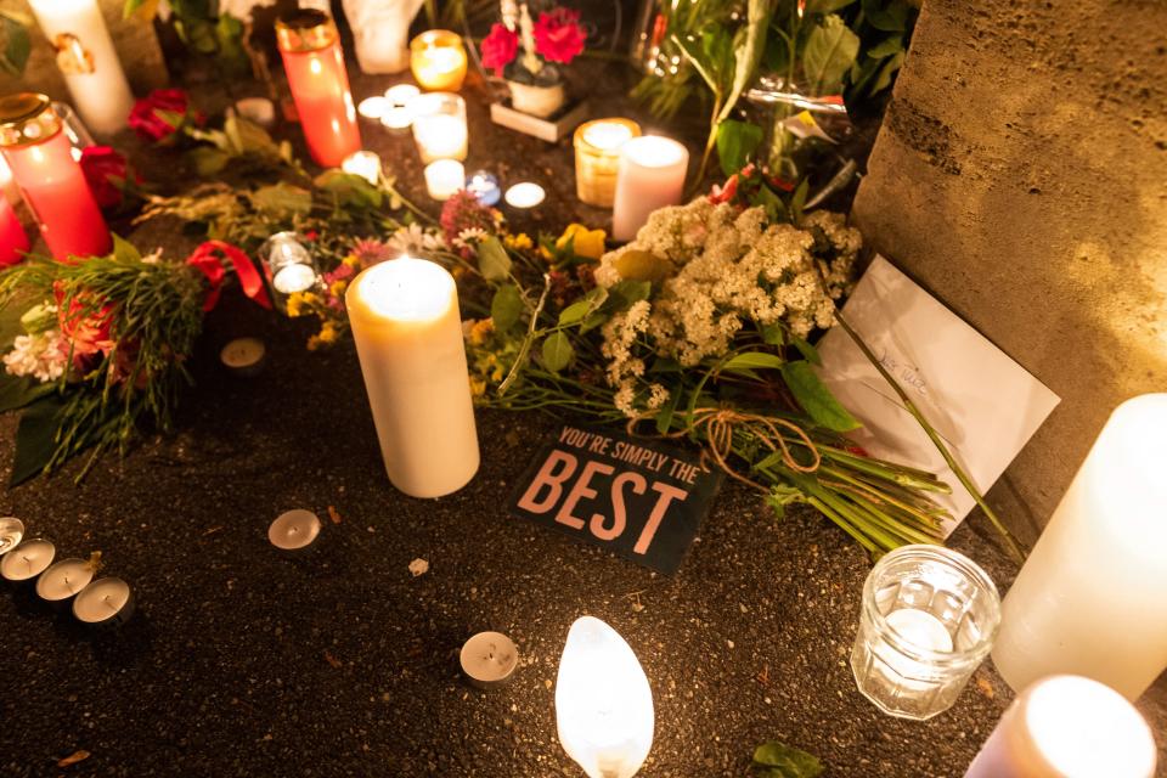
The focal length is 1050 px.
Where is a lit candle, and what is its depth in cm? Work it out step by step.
Pixel: (416, 373)
Endpoints: (394, 261), (440, 495)
Apparent size = sqrt((440 - 394)^2 + (495 - 261)^2) = 238 px
Real size ≈ 13.4 cm
Distance = focal length * real size / apparent size = 1050 * 13.4 / 238 = 59.1 cm
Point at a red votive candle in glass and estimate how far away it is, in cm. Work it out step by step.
Pixel: (319, 84)
Endpoints: (299, 10), (339, 165)
Apparent size = sqrt((339 - 299)^2 + (165 - 10)^2) = 160 px
Real size ≈ 13.7 cm
Distance = focal length * real size / apparent size = 1050 * 13.7 / 160 = 89.9 cm
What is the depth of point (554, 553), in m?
0.648
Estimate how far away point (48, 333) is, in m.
0.700
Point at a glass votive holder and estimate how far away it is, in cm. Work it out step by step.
Pixel: (923, 630)
Endpoints: (891, 715), (952, 551)
Apparent size = sqrt((952 - 891)^2 + (715 - 551)^2) = 175 px
Real size ≈ 9.5 cm
Distance = focal length * real size / apparent size = 1050 * 9.5 / 175 = 57.0 cm
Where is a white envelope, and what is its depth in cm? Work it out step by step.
Pixel: (932, 383)
Endpoints: (847, 303), (1008, 463)
Apparent size = sqrt((1008 - 847)^2 + (463 - 303)^2) = 227 px
Real size ≈ 13.8 cm
Distance = focal length * real size / apparent size = 1050 * 13.8 / 227 = 63.8 cm
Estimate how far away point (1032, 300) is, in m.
0.589
